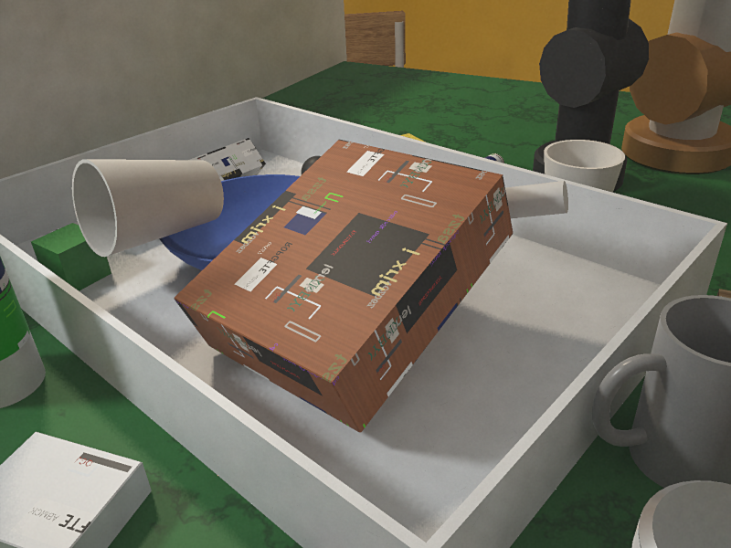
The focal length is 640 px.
(1) closer to camera: point [704, 207] or the block near [70, 257]?
Solution: the block near [70, 257]
(2) Tell me if the box near [351, 274] is beyond 0.26 m from the camera. Answer yes or no.
Solution: yes
(3) From the camera's point of view, which is nearer: the cup near [143, 200] or point [368, 298]?
Solution: point [368, 298]
